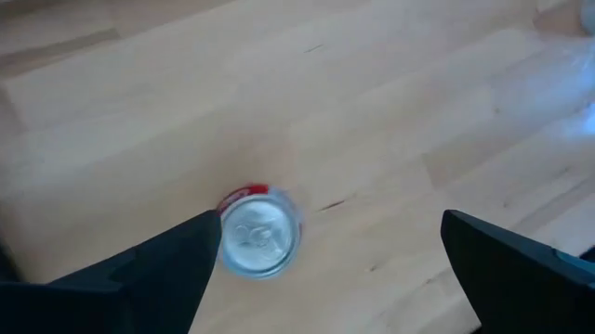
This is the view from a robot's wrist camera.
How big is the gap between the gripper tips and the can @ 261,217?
89 mm.
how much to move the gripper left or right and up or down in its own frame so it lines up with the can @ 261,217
Left by 35 mm; down by 38 mm.
